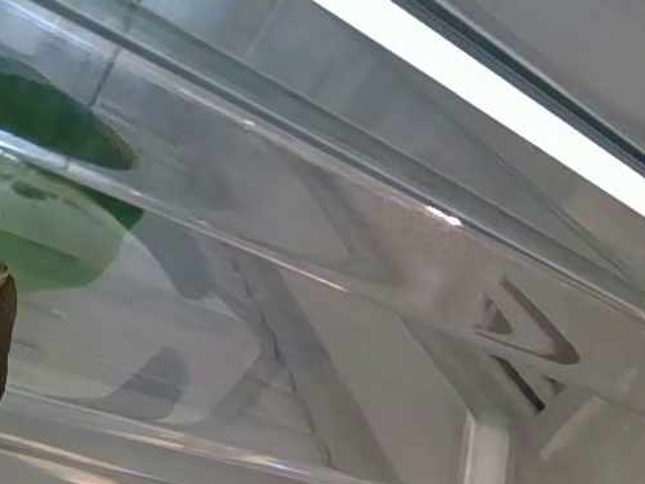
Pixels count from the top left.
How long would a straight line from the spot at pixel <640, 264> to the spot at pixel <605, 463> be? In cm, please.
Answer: 8
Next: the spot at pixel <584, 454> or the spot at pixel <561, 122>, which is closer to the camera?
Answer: spot at pixel <561, 122>
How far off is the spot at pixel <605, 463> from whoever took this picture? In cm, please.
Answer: 28
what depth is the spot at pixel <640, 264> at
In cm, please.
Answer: 25
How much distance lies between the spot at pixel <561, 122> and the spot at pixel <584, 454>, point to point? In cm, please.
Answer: 13
